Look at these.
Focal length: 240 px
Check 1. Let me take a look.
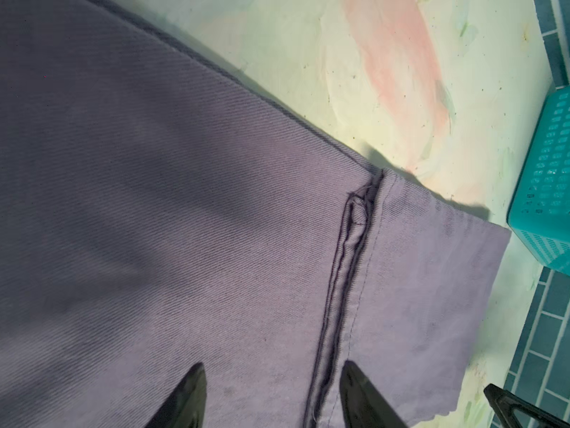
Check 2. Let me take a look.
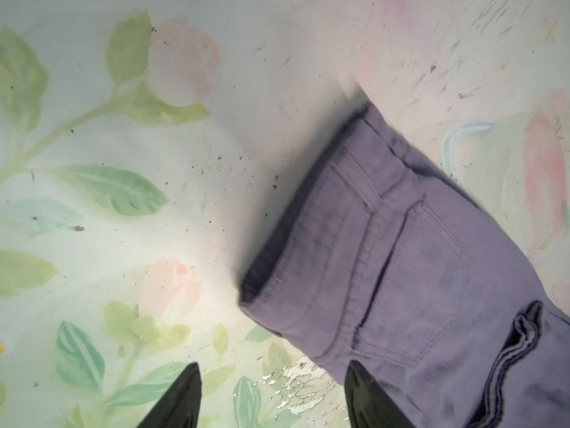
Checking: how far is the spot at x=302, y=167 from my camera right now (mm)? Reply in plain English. The spot at x=302, y=167 sits about 182 mm away.
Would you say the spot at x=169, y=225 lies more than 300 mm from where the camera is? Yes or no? No.
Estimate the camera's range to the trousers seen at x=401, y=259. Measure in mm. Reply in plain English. It's 210 mm away.
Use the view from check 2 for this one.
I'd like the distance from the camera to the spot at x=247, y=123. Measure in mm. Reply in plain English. The depth is 163 mm.
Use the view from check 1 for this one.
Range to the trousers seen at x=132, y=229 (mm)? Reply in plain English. 106 mm or so.
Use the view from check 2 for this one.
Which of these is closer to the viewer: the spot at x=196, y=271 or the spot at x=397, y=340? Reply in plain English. The spot at x=196, y=271 is nearer the lens.
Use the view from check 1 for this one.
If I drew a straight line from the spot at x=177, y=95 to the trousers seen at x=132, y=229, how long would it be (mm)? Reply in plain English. 60 mm
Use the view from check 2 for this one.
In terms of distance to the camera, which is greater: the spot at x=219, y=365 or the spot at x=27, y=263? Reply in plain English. It would be the spot at x=219, y=365.
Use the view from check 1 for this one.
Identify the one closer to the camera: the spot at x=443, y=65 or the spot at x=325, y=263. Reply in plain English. The spot at x=325, y=263.
